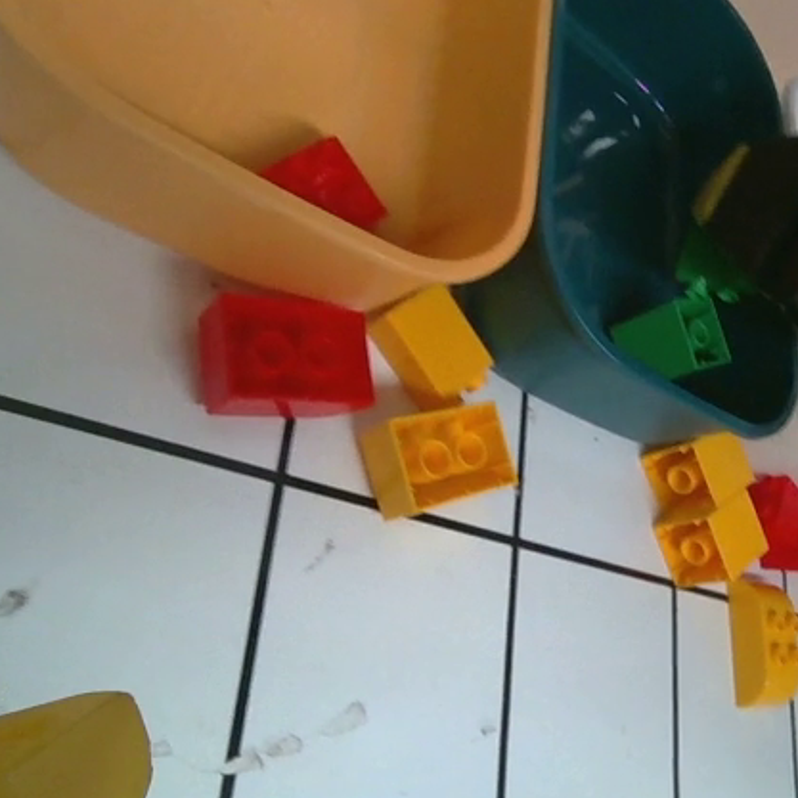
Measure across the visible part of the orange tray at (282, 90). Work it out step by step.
Physical size ≈ 15.4 cm
Edge pixels: (8, 152), (538, 152)
Size in the image = 538 - 8 = 530 px
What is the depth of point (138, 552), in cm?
20.7
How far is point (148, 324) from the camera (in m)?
0.223
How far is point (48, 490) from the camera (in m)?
0.196
